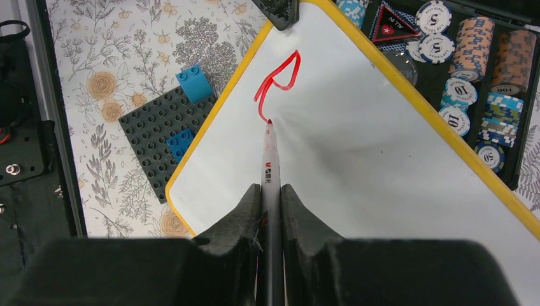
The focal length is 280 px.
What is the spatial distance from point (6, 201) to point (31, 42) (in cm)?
22.0

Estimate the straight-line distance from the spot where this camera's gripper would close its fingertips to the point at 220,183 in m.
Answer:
0.123

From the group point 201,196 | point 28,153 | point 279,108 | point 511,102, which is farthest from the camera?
point 28,153

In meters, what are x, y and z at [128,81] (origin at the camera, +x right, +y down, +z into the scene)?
(-0.199, -0.103, 0.377)

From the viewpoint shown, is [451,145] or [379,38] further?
[379,38]

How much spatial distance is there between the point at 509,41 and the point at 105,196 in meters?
0.538

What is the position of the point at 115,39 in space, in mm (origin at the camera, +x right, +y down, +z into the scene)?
(-221, -164, 385)

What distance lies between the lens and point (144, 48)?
38.3cm

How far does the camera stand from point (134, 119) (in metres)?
0.360

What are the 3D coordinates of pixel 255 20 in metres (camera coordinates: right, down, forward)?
(-0.024, -0.193, 0.390)

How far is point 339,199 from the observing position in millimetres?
195

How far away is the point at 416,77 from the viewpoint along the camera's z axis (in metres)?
0.321

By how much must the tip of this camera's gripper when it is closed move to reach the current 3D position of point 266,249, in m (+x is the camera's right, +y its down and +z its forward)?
(-0.001, 0.016, -0.048)

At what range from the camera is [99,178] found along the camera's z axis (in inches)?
14.19

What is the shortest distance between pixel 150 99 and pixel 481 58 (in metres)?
0.413

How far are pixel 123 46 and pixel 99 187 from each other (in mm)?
197

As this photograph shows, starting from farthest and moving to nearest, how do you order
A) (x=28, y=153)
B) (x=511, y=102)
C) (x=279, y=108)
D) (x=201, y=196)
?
(x=28, y=153) → (x=511, y=102) → (x=201, y=196) → (x=279, y=108)

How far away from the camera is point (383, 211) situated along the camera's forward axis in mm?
179

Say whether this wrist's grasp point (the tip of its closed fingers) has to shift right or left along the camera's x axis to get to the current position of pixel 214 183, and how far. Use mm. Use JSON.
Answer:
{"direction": "left", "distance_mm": 55}

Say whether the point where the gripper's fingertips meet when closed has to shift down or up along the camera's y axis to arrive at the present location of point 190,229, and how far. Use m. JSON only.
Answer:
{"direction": "down", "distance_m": 0.070}

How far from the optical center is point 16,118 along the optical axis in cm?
35.0

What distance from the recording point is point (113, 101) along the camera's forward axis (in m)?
0.373

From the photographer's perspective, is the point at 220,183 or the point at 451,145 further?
the point at 220,183

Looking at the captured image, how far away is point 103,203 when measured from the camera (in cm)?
35.7

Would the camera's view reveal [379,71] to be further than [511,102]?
No

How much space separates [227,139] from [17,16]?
399 mm

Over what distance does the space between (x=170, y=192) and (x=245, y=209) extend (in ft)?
0.799
